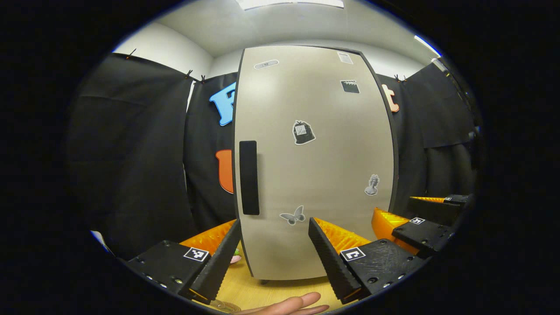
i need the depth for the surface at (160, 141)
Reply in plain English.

About 23 inches.

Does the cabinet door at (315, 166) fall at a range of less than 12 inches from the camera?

Yep

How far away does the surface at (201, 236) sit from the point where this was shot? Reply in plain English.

Depth: 4 inches.

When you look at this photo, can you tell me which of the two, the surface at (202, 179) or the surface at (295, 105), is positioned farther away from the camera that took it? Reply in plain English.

I'd go with the surface at (202, 179).

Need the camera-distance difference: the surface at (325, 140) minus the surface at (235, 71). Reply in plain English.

-24 inches.

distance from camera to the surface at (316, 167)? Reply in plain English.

About 8 inches.

